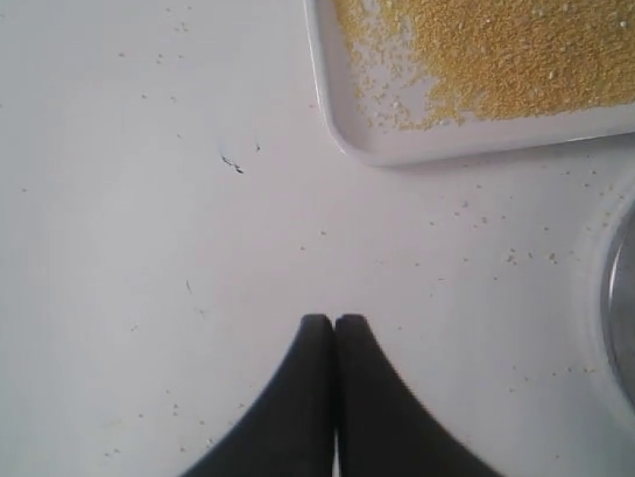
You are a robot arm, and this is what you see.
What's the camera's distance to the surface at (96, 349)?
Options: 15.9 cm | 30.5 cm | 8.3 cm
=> 30.5 cm
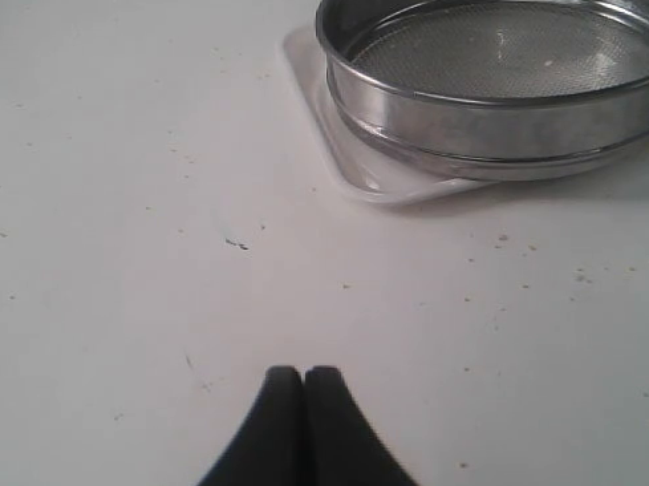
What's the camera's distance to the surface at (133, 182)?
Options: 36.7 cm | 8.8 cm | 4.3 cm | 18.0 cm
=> 36.7 cm
